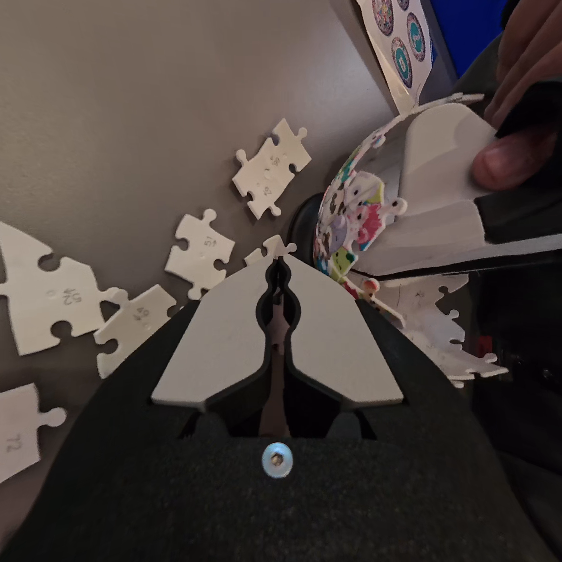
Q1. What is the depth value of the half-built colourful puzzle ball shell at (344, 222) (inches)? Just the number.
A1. 4.2

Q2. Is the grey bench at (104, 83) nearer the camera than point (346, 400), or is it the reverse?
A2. point (346, 400)

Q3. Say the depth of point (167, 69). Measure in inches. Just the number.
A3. 4.4

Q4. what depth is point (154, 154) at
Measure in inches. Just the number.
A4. 4.3

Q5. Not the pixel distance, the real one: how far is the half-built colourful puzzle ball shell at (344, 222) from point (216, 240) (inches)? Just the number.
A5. 2.4

